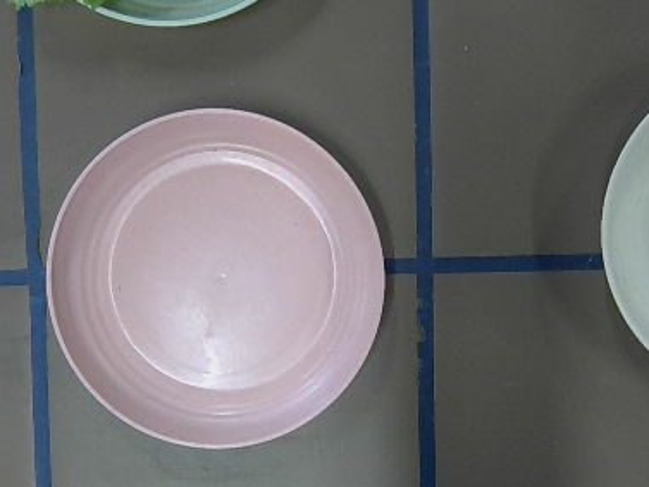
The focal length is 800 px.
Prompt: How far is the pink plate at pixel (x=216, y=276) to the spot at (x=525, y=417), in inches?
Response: approx. 8.4 inches

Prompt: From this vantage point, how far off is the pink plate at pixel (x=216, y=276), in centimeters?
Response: approx. 49.7 centimeters

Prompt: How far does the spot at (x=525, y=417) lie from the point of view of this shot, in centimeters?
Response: approx. 49.3 centimeters

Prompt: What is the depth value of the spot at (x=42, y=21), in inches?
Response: approx. 19.8 inches

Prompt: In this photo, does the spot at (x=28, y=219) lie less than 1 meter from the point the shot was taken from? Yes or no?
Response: yes

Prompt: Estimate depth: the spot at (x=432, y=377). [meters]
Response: approx. 0.495 meters

